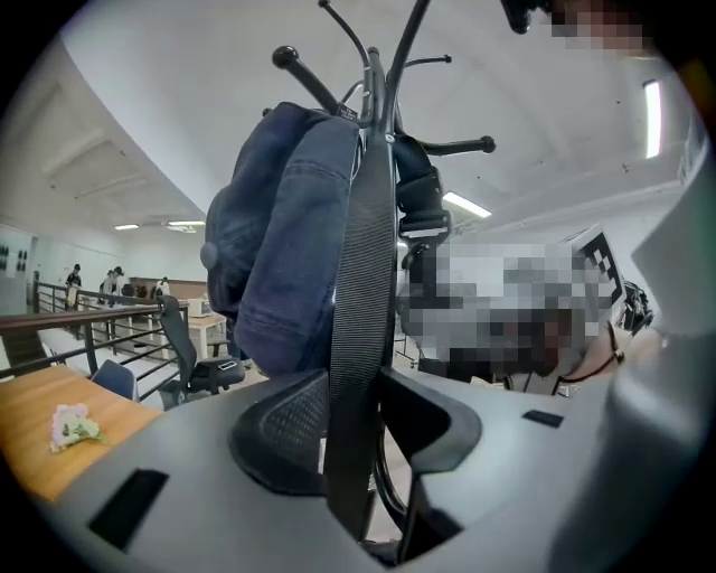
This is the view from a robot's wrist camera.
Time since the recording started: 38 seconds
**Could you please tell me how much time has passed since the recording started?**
38 seconds have passed since the recording started.

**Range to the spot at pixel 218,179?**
183 centimeters.

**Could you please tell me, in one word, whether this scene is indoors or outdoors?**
Indoors

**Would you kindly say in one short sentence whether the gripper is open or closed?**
The gripper appears to be open, with its jaws on either side of a dark strap.

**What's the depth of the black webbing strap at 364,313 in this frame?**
9 centimeters.

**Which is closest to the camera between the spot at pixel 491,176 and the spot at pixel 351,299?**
The spot at pixel 351,299.

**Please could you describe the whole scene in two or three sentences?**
A black rack with curved, knob-ended arms stands in the centre, with dark blue caps and a black strap hanging from it. On the left there is a wooden table with a small bunch of pale flowers, next to a railing and an office chair. The room has white walls and bright ceiling lights, and a few people can be seen in the background.

